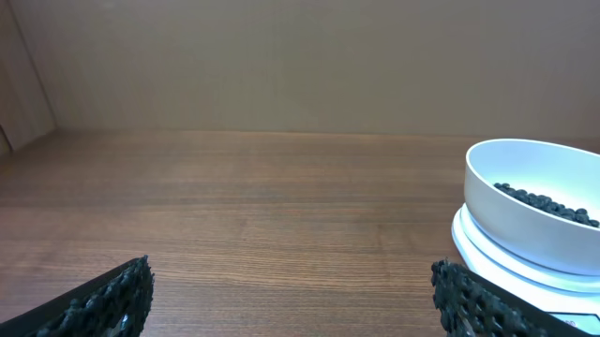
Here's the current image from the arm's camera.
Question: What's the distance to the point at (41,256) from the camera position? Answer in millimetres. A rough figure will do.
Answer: 323 mm

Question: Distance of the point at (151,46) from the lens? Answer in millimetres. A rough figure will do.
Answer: 554 mm

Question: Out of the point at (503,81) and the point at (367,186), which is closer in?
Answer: the point at (367,186)

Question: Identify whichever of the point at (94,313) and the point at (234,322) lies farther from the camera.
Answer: the point at (234,322)

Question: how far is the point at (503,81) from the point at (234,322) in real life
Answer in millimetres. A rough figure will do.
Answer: 604 mm

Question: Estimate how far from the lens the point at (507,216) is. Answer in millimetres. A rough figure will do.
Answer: 257 mm

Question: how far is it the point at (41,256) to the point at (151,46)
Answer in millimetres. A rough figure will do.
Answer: 394 mm

